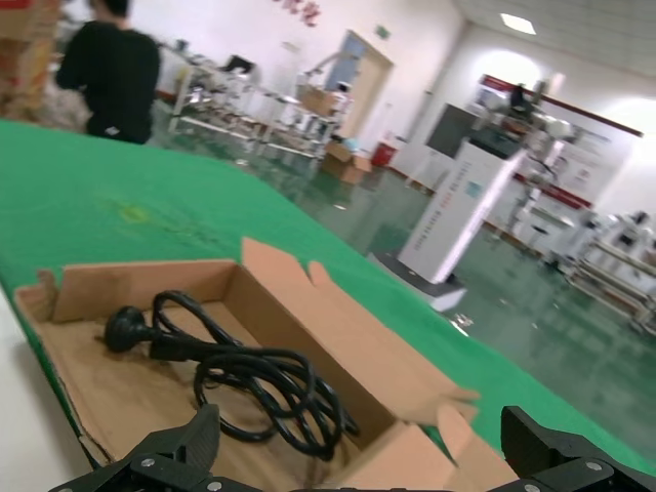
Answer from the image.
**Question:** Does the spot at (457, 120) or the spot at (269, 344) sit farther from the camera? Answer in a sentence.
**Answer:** It would be the spot at (457, 120).

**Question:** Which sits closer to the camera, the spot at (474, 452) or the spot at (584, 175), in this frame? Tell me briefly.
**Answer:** Looks like the spot at (474, 452).

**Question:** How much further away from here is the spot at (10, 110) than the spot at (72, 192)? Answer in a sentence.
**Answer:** It's 84.4 centimetres deeper.

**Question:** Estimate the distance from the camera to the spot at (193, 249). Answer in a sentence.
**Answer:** It's roughly 54.1 centimetres from the lens.

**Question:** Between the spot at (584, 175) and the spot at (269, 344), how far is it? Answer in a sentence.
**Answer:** The distance is about 663.4 centimetres.

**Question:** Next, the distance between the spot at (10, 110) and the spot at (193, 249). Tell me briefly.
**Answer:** Estimated: 132.8 centimetres.

